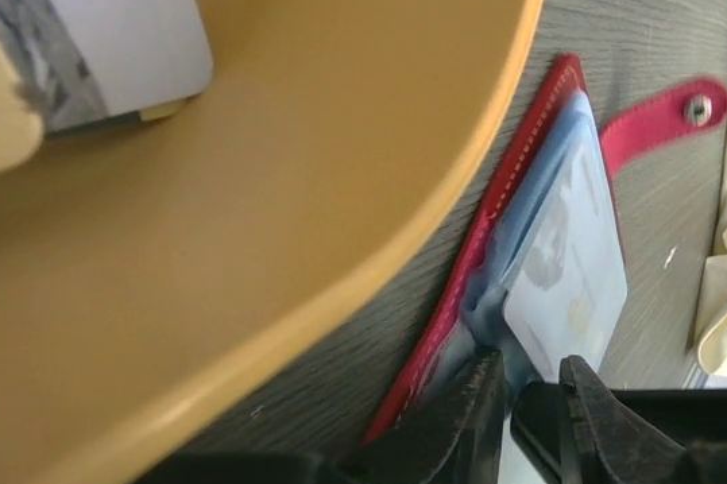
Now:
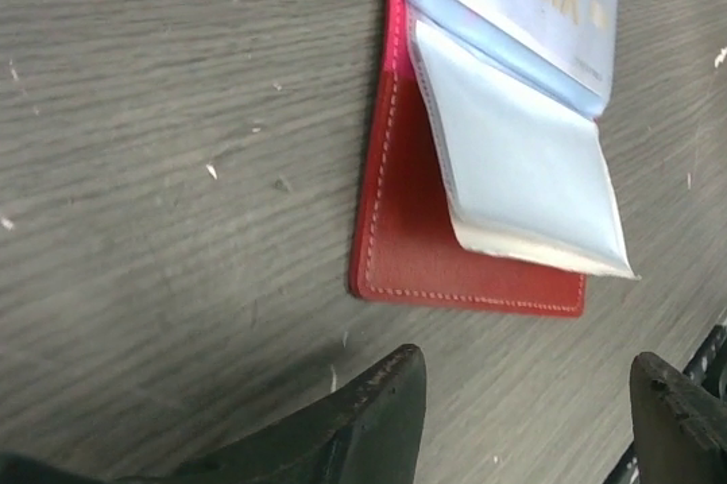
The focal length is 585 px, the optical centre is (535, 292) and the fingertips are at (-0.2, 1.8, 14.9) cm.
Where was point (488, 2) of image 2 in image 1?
[532, 335]
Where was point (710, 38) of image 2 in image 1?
[667, 241]
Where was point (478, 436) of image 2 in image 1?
out of view
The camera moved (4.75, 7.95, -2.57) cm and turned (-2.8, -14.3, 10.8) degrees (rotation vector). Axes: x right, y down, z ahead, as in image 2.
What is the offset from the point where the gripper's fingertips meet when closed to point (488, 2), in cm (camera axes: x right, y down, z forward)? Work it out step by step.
Same point in image 1: (532, 335)
Lens distortion: small
Corrected for the turn = (532, 335) rotated by (2.8, 14.3, -10.8) degrees = (686, 293)
Disparity in y = 293 - 2 = 291 px
Pixels from centre = 293 - 292 = 1 px
Depth = (focal length · move down - pixels from centre · move ahead) / disparity = (585 · 7.95 - 1 · (-2.57)) / 291 = (4650.75 - (-2.57)) / 291 = 4653.32 / 291 = 16.0 cm
Right of the camera = (x - centre x) · depth / focal length = (488 - 535) · 16.0 / 585 = -1.3 cm
Down from the camera = (y - centre y) · depth / focal length = (2 - 292) · 16.0 / 585 = -7.9 cm
From the fingertips = (right, down, depth) - fingertips = (-1.3, -7.9, 16.0) - (-0.2, 1.8, 14.9) = (-1.1, -9.7, 1.1) cm
Would the fingertips close on that exact spot? no
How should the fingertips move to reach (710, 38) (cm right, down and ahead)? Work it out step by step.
Same point in image 1: (667, 241)
Lens distortion: small
Corrected for the turn = (667, 241) rotated by (2.8, 14.3, -10.8) degrees = (817, 165)
Disparity in y = 165 - 38 = 127 px
Pixels from centre = 165 - 292 = -127 px
Depth = (focal length · move down - pixels from centre · move ahead) / disparity = (585 · 7.95 - (-127) · (-2.57)) / 127 = (4650.75 - 326.39) / 127 = 4324.36 / 127 = 34.1 cm
Right of the camera ≈ 10.3 cm
Down from the camera ≈ -14.9 cm
From the fingertips = (right, down, depth) - fingertips = (10.3, -14.9, 34.1) - (-0.2, 1.8, 14.9) = (10.5, -16.7, 19.2) cm
Would the fingertips close on that exact spot? no
